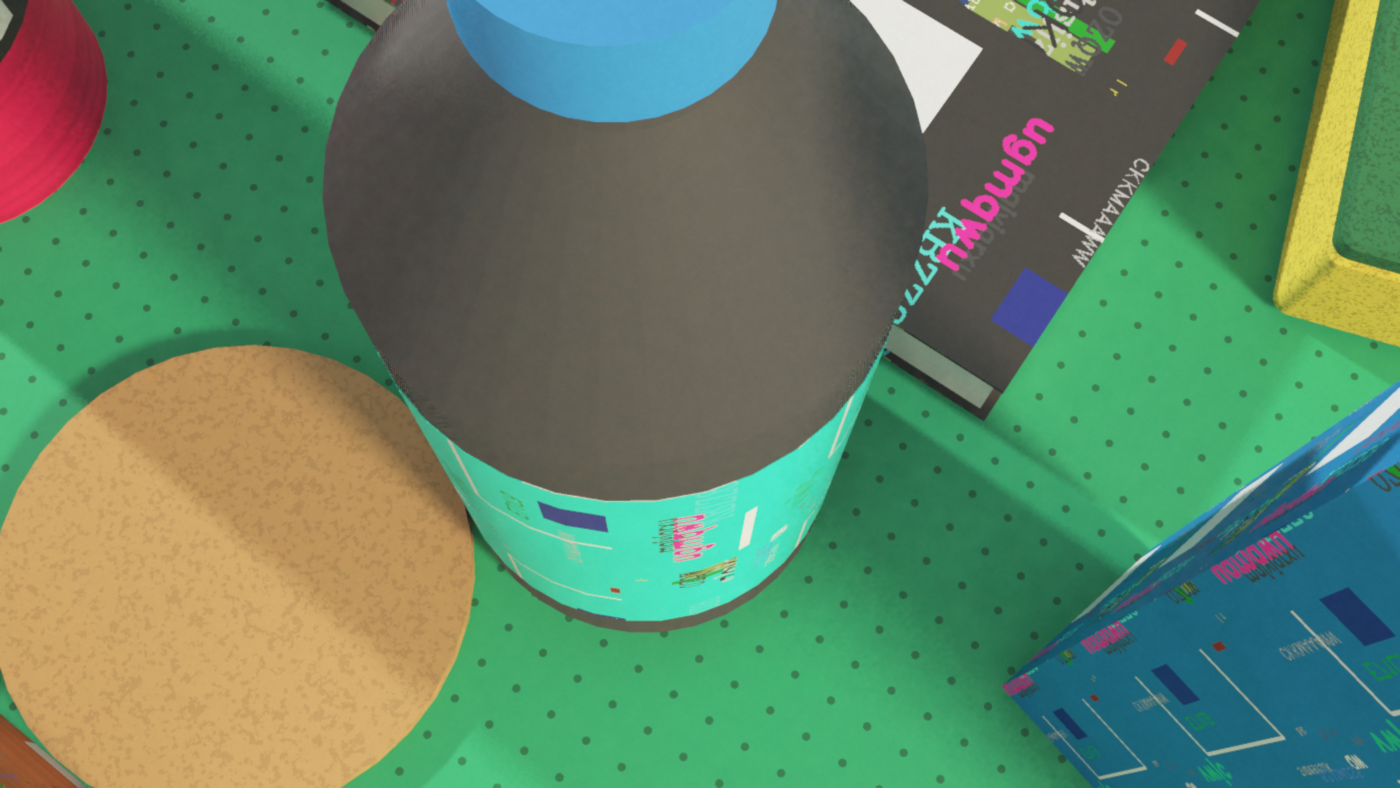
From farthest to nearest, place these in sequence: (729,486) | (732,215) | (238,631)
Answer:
(238,631)
(729,486)
(732,215)

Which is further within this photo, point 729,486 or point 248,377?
point 248,377

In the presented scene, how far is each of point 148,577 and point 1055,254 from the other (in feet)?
0.585

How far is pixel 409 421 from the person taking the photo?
29.5cm

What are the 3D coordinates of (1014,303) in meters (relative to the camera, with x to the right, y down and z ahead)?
(0.058, -0.017, 0.287)

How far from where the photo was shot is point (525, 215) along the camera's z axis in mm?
149

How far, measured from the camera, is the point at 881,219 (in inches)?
6.62

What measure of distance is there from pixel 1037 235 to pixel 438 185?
0.539ft

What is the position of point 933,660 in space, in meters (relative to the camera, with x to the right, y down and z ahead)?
(0.043, 0.049, 0.287)

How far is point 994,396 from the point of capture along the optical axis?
301mm

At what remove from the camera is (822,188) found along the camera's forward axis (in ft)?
0.517

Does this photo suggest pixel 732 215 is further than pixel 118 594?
No

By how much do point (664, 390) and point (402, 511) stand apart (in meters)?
0.140

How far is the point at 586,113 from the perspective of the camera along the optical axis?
0.133 metres

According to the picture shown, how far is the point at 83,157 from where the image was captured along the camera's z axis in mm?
314

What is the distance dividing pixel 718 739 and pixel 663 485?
4.57 inches

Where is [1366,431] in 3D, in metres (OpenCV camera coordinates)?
(0.073, 0.004, 0.170)

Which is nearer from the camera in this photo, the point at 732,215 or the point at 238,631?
the point at 732,215

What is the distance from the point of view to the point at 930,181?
294 millimetres

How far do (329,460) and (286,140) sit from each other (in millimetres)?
70

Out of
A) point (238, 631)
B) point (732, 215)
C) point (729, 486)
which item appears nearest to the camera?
point (732, 215)

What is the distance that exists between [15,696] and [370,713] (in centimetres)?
6.4

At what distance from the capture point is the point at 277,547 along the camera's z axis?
0.287 meters
